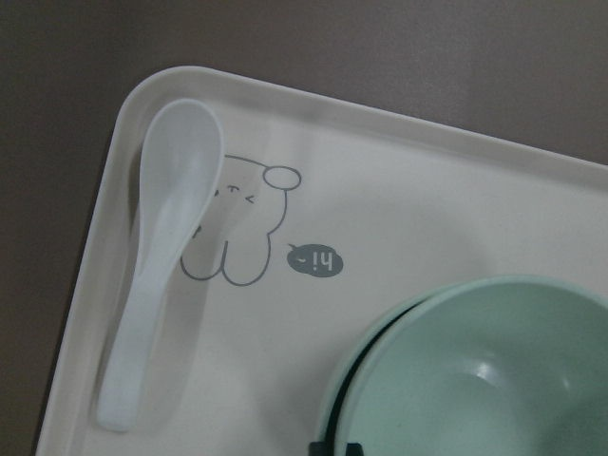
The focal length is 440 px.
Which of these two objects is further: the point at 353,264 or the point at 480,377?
the point at 353,264

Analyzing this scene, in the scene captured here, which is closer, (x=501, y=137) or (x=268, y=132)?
(x=268, y=132)

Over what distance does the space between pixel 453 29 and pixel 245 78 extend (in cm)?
12.5

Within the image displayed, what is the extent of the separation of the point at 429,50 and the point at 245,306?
0.172 meters

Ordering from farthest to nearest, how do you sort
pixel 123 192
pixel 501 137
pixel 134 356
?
pixel 501 137 > pixel 123 192 > pixel 134 356

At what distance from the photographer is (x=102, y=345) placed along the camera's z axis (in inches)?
7.82

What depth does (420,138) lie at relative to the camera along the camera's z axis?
0.235 metres

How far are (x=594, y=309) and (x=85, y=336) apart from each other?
218 mm

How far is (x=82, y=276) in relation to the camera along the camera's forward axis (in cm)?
19.5

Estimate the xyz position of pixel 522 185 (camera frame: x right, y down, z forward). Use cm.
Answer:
(12.2, -2.5, 24.6)

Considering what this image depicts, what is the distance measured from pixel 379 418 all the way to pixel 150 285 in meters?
0.112

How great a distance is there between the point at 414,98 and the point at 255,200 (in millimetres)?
105

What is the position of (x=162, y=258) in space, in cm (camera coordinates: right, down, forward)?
(-6.2, 1.2, 19.4)

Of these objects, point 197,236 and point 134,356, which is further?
point 197,236

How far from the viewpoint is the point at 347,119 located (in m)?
0.229

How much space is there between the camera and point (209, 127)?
202 mm

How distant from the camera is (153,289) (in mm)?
189

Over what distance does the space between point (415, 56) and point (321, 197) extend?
9.7cm

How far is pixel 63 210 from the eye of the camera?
0.204m

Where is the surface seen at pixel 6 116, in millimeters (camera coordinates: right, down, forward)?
(-138, -53, 204)

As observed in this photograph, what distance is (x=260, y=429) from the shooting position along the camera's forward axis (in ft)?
0.679

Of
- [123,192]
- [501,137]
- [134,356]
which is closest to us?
[134,356]

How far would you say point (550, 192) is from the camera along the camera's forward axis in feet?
0.815
